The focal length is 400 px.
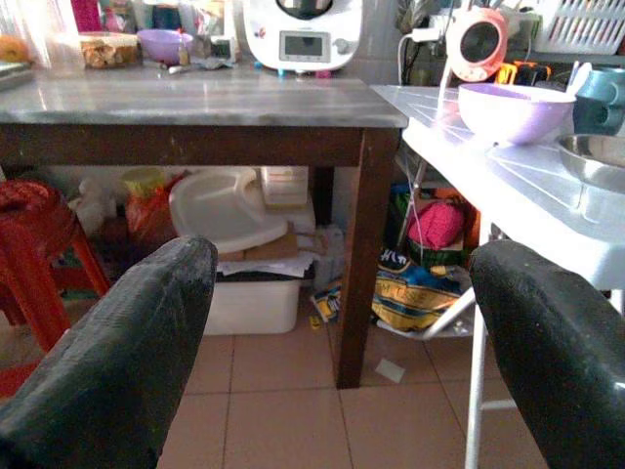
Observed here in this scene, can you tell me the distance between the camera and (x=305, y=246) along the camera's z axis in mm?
1125

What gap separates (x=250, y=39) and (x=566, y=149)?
748 millimetres

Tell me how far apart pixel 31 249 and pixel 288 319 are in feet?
2.120

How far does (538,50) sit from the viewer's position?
3.098 feet

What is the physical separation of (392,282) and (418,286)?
77mm

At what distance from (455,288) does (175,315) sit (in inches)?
38.76

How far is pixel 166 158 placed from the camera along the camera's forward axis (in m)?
0.662

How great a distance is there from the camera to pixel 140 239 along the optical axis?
48.01 inches

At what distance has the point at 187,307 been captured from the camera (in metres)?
0.082

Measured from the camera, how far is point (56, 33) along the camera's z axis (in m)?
0.802

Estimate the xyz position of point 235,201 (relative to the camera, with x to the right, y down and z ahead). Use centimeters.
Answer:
(-24.4, -8.5, 125.0)

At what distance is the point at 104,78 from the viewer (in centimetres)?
82.9

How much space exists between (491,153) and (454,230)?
2.237 ft

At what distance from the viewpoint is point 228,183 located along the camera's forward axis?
1325 millimetres

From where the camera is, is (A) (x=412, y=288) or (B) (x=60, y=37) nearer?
(B) (x=60, y=37)

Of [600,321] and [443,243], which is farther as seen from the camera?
[443,243]

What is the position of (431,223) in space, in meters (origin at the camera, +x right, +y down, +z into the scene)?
(0.339, -0.016, 1.141)

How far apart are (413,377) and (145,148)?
0.872m

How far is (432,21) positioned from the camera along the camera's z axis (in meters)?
1.039

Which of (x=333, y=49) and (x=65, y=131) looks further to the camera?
(x=333, y=49)

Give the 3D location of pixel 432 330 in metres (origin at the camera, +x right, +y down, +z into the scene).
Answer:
(0.292, 0.251, 0.975)

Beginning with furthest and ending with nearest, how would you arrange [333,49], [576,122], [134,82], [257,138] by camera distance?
[333,49]
[134,82]
[257,138]
[576,122]

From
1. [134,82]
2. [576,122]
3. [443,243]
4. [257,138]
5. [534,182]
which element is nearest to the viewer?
[534,182]
